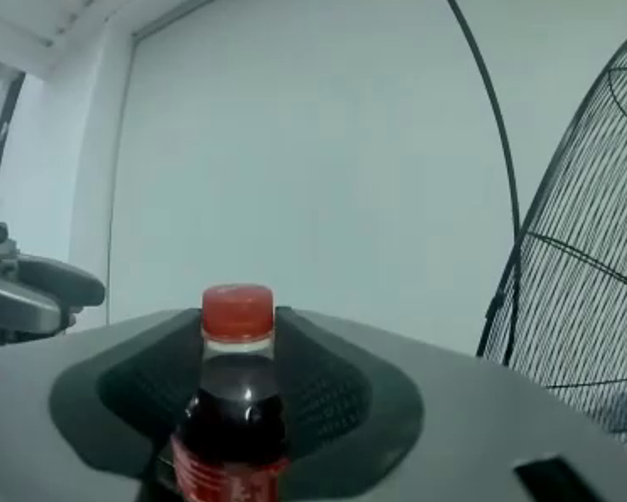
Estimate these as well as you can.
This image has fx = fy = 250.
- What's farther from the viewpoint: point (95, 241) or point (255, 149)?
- point (95, 241)
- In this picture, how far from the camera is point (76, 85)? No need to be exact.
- 86 cm from the camera.
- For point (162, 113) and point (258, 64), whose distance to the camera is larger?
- Point (162, 113) is the more distant one.
